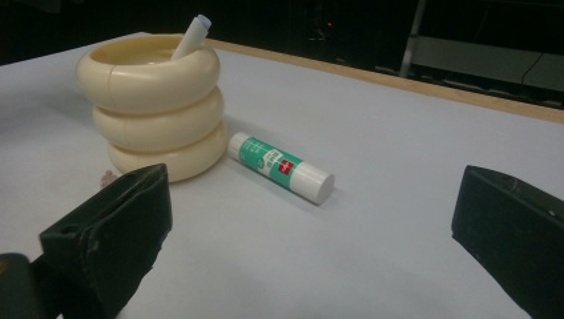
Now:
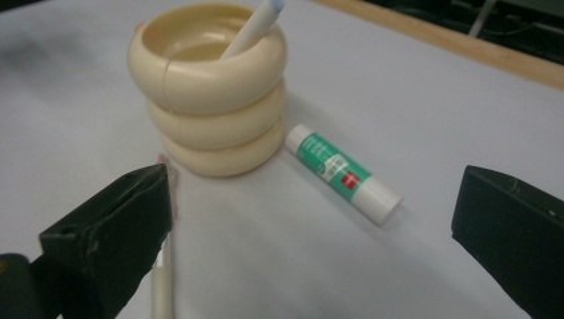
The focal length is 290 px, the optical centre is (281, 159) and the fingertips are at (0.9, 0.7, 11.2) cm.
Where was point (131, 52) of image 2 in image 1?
[78, 66]
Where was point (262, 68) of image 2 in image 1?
[197, 71]
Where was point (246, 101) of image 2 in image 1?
[185, 100]
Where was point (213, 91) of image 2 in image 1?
[154, 88]
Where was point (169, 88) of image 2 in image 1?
[114, 88]
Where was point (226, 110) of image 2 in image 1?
[168, 109]
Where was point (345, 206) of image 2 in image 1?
[286, 194]
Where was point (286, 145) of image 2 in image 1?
[229, 152]
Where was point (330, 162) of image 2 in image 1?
[267, 156]
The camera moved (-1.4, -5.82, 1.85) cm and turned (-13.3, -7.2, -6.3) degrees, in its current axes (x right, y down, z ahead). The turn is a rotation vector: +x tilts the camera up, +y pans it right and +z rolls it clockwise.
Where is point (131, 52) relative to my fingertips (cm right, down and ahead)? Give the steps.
Same point in image 1: (78, 66)
Lens distortion: small
Without the rotation = (78, 66) rotated by (13.3, 7.2, 6.3) degrees = (124, -26)
Disparity in y = -26 − 52 = -78 px
Pixels from centre = -26 − 159 = -185 px
Depth = (focal length × move down − pixels from centre × move ahead) / disparity = (290 × (-5.82) − (-185) × 1.85) / (-78) = (-1687.8 − (-342.25)) / (-78) = -1345.55 / (-78) = 17.3 cm
Right of the camera ≈ -9.1 cm
Down from the camera ≈ -6.4 cm
Offset = (right, down, depth) − fingertips = (-9.1, -6.4, 17.3) − (0.9, 0.7, 11.2) = (-10.0, -7.1, 6.1) cm
Between the fingers? no
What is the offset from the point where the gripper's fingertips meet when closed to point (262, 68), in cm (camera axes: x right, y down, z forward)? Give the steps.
Same point in image 1: (197, 71)
Lens distortion: small
Without the rotation = (197, 71) rotated by (13.3, 7.2, 6.3) degrees = (243, -14)
Disparity in y = -14 − 68 = -82 px
Pixels from centre = -14 − 159 = -173 px
Depth = (focal length × move down − pixels from centre × move ahead) / disparity = (290 × (-5.82) − (-173) × 1.85) / (-82) = (-1687.8 − (-320.05)) / (-82) = -1367.75 / (-82) = 16.7 cm
Right of the camera = (x − centre x) × depth / focal length = (262 − 281) × 16.7 / 290 = -1.1 cm
Down from the camera = (y − centre y) × depth / focal length = (68 − 159) × 16.7 / 290 = -5.2 cm
Offset = (right, down, depth) − fingertips = (-1.1, -5.2, 16.7) − (0.9, 0.7, 11.2) = (-2.0, -5.9, 5.5) cm
Between the fingers? no
